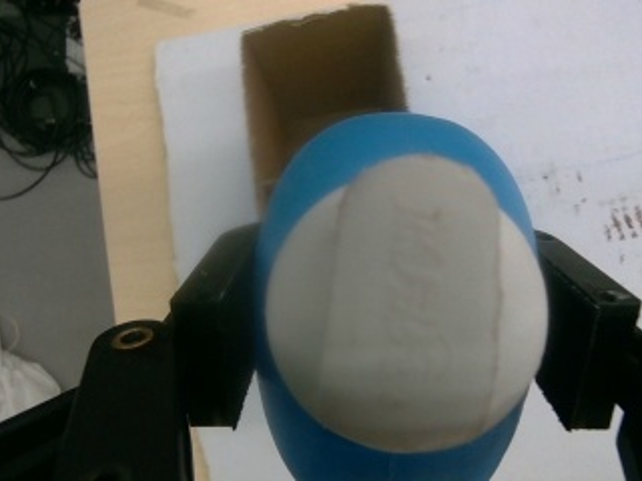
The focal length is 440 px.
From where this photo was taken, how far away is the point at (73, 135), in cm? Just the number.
121.6
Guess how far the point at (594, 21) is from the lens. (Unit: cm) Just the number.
41.3
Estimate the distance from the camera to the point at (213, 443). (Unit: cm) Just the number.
43.6
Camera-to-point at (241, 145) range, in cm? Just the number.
45.3
